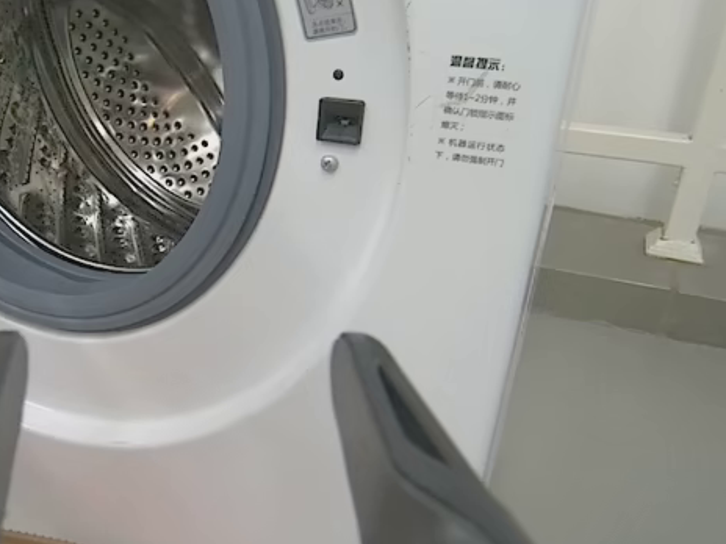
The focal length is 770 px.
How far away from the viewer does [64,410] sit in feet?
1.630

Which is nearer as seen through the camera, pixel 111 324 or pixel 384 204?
pixel 384 204

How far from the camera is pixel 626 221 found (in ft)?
3.825

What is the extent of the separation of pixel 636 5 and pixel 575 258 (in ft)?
1.081

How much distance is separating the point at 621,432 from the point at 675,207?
1.056 ft

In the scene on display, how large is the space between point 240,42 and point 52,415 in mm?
291

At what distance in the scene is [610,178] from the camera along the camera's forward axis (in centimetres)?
115.2

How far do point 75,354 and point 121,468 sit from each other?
0.259 feet

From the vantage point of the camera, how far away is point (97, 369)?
0.480 metres

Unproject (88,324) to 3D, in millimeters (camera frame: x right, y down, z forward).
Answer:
(-173, 35, 466)

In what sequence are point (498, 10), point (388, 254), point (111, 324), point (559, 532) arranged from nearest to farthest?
point (498, 10), point (388, 254), point (111, 324), point (559, 532)

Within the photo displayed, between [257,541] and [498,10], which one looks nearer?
[498,10]

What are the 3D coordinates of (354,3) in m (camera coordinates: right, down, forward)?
(-0.005, -0.119, 0.347)

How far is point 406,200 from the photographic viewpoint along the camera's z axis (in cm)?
36.1

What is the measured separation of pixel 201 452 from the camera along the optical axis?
1.495 ft

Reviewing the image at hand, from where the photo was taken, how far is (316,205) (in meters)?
0.393

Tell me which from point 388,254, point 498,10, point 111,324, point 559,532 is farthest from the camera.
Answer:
point 559,532

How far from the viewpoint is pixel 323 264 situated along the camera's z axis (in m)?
0.404

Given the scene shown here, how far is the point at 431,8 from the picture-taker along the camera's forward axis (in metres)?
0.324

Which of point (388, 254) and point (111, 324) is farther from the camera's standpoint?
point (111, 324)

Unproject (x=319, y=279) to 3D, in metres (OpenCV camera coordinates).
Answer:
(-0.024, 0.004, 0.408)

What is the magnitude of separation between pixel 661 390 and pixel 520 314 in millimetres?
723

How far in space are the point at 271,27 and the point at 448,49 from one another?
3.38 inches
